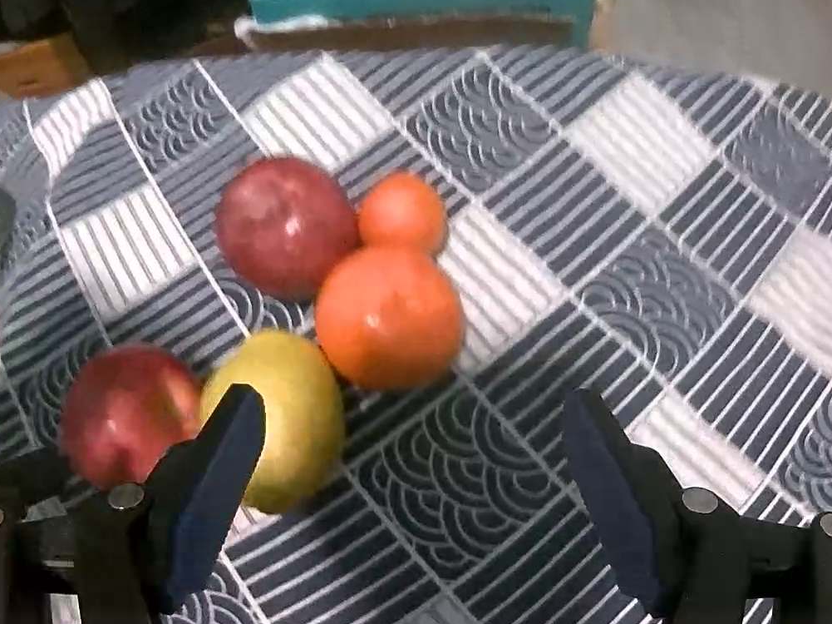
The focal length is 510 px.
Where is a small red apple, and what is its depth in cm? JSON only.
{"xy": [288, 225], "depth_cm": 22.6}
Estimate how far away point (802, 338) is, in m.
0.222
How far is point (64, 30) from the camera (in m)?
0.698
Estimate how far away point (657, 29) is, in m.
0.935
